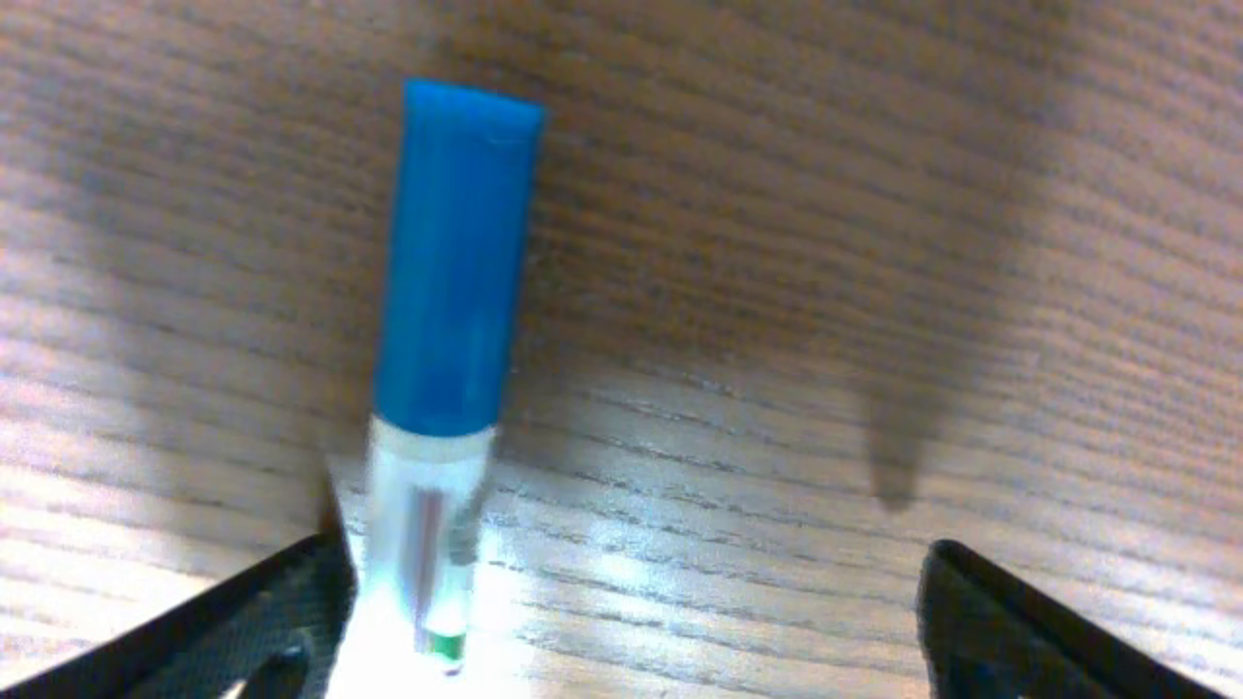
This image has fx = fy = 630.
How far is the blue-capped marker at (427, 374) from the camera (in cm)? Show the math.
Real size ≈ 1.4 cm
Edges: (377, 367), (502, 385)
Apparent size = sqrt((502 - 377)^2 + (385 - 367)^2) = 126 px
Distance = focal length * real size / apparent size = 630 * 1.4 / 126 = 7.0 cm
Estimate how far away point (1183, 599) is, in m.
0.12
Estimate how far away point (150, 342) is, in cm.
8.0
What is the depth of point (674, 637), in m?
0.11
